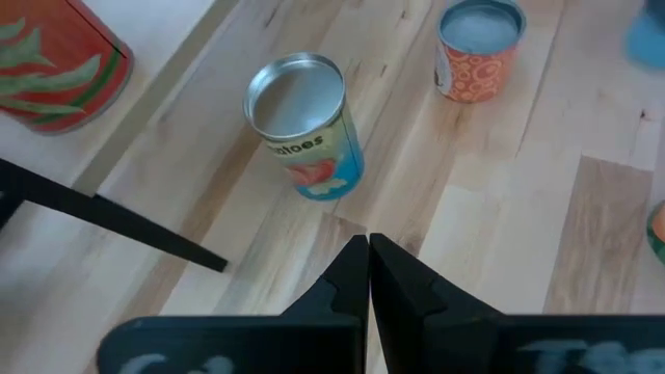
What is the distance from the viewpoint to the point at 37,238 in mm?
336

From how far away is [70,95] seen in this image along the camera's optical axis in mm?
161

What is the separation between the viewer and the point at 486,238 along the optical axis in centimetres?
24.9

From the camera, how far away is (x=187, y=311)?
0.274 metres

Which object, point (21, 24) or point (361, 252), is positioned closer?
point (361, 252)

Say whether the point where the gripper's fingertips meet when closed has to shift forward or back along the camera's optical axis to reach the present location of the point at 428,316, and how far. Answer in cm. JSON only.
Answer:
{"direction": "back", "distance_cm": 5.2}

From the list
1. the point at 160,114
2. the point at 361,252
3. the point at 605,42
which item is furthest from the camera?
the point at 160,114

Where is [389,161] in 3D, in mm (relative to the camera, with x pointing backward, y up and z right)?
(-291, 25, 46)

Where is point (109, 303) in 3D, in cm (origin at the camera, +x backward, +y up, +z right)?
(-29.2, -9.9, -19.8)

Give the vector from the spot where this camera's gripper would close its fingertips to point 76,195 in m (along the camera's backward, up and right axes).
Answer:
(-0.045, 0.017, -0.131)

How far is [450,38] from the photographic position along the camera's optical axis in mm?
261

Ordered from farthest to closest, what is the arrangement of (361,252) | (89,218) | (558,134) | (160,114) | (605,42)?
1. (160,114)
2. (605,42)
3. (558,134)
4. (89,218)
5. (361,252)

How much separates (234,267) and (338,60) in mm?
228

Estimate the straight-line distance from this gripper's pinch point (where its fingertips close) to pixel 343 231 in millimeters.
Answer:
166

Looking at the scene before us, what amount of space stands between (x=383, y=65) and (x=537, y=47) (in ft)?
0.462

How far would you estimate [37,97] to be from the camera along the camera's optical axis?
0.508 feet

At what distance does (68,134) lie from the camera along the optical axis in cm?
17.0

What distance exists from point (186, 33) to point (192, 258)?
15.1 cm

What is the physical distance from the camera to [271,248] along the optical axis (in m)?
0.281

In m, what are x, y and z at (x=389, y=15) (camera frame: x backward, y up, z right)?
(-0.362, 0.190, 0.058)

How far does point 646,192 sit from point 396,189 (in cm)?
17.8

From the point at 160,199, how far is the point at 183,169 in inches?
1.42

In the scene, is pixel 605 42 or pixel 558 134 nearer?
pixel 558 134

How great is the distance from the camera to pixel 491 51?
24.8 centimetres

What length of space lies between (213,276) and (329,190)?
0.401ft

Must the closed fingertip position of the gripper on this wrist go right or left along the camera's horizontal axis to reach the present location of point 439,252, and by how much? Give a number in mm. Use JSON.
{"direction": "right", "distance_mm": 68}

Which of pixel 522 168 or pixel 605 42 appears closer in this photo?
pixel 522 168
